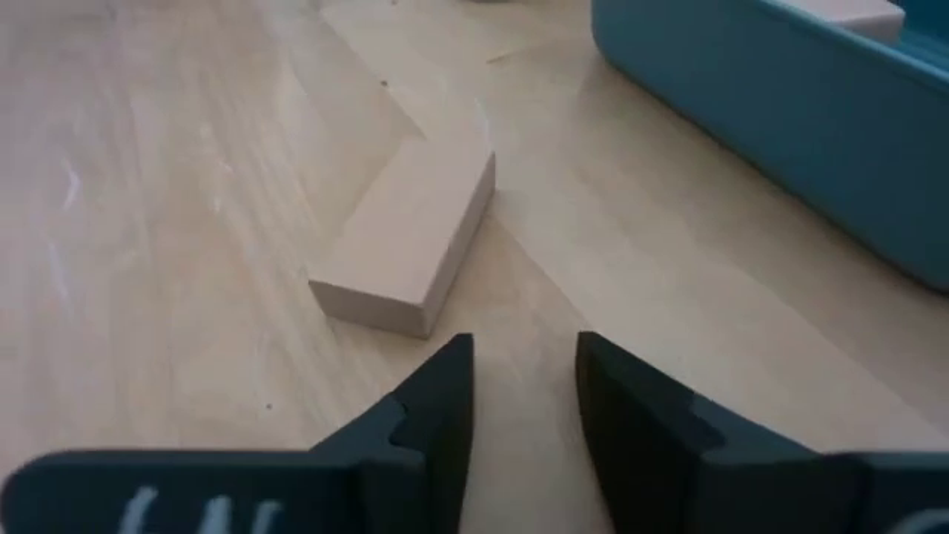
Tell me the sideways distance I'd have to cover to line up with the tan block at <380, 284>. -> It's 3.2 centimetres left.
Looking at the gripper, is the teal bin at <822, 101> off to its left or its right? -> Right, no doubt.
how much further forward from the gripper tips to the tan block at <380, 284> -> Roughly 0.5 centimetres.
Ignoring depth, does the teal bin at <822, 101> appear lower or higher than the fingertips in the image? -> The teal bin at <822, 101> is higher in the image.
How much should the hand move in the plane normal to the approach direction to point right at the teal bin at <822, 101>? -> It's 7.4 centimetres right and 5.3 centimetres up.
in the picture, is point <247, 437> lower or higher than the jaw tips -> Point <247, 437> is lower in the picture.
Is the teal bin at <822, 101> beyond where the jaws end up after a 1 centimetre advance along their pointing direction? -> Yes.
